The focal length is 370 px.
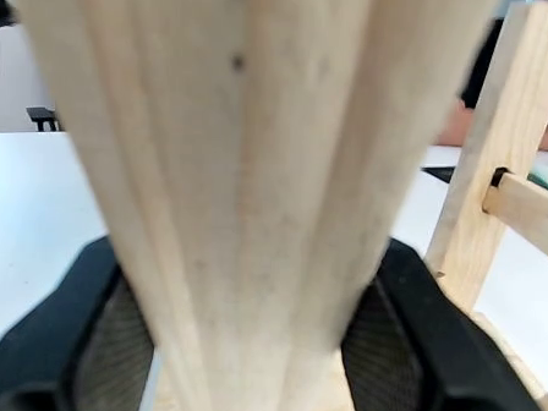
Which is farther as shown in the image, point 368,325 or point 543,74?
point 543,74

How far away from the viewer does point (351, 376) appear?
76mm

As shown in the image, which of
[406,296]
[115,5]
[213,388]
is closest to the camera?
[115,5]

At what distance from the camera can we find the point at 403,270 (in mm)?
67

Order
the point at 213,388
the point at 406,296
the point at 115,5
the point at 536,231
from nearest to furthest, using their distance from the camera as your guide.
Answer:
the point at 115,5
the point at 406,296
the point at 213,388
the point at 536,231

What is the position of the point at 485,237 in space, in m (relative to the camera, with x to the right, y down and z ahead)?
(0.116, 0.018, 0.218)

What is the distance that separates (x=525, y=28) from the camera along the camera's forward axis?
179 millimetres

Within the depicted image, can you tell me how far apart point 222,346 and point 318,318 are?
0.83 inches

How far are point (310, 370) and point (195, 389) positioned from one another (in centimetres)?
3.0

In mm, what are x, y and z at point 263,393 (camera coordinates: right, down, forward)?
(-3, 46, 90)

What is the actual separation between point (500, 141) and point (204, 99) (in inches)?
7.78

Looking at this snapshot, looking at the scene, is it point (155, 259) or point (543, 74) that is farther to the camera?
point (543, 74)

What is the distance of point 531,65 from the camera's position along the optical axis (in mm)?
187

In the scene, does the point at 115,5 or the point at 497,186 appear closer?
the point at 115,5

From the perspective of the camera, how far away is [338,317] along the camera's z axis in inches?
2.79

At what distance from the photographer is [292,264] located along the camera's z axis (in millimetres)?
60

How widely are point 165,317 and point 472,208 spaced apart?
18.7cm

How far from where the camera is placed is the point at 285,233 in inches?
2.23

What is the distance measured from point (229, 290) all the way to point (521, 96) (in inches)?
7.61

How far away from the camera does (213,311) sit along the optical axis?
0.219 feet

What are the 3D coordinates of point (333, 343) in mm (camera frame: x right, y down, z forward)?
(12, 29, 78)

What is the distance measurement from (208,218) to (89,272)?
0.026m

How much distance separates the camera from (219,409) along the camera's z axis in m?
0.097
